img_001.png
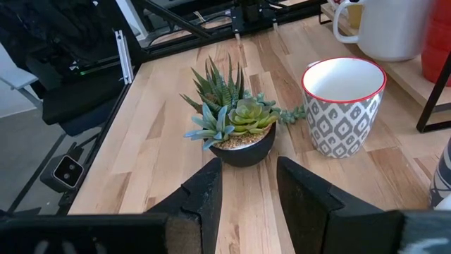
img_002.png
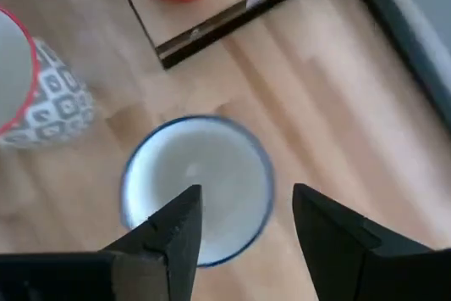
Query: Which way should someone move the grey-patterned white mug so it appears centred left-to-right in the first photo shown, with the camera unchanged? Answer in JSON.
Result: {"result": "left"}
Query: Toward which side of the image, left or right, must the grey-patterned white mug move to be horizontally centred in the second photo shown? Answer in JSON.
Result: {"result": "right"}
